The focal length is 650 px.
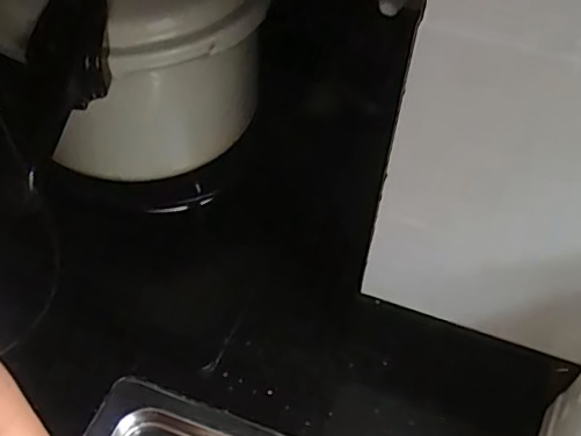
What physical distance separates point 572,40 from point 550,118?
0.179 ft

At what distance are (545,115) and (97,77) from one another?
0.306 m

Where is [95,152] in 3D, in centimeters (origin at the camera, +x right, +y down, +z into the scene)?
(-16.7, -5.6, 56.4)

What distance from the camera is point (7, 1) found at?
512mm

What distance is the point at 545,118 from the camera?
377mm

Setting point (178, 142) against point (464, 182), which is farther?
point (178, 142)

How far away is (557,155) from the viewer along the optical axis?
39.5cm

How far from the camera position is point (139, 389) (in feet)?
1.889

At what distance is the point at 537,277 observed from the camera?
46.9cm

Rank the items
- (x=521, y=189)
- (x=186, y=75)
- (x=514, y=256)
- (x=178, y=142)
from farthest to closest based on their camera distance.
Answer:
(x=178, y=142) → (x=186, y=75) → (x=514, y=256) → (x=521, y=189)

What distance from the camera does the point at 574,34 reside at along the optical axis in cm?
33.0

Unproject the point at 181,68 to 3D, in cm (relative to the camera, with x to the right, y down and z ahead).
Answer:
(-8.8, -12.0, 53.3)

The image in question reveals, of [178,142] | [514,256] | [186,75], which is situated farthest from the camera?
[178,142]

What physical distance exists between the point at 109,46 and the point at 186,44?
0.059 m

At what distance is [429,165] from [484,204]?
1.84 inches

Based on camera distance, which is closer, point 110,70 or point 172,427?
point 110,70

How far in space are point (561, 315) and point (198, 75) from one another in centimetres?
34.4

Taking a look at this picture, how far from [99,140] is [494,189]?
0.320 m

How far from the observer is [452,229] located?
0.469 m

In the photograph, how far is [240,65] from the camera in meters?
0.581

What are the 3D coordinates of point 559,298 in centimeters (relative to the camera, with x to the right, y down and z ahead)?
(19.5, 5.9, 47.3)

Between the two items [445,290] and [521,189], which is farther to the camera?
[445,290]

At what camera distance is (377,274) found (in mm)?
528
